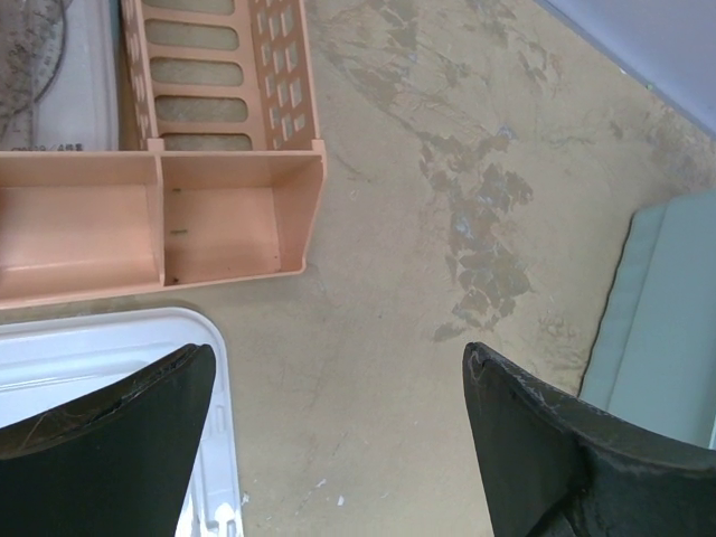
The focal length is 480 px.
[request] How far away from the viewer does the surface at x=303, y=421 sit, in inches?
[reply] The surface at x=303, y=421 sits about 13.2 in away.
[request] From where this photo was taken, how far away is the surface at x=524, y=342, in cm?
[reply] 43.2 cm from the camera.
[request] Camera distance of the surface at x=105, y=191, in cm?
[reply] It's about 26.0 cm away.
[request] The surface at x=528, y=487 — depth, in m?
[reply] It's about 0.092 m away.
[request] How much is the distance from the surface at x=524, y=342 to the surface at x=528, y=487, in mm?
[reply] roughly 361 mm
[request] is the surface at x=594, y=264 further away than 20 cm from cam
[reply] Yes.
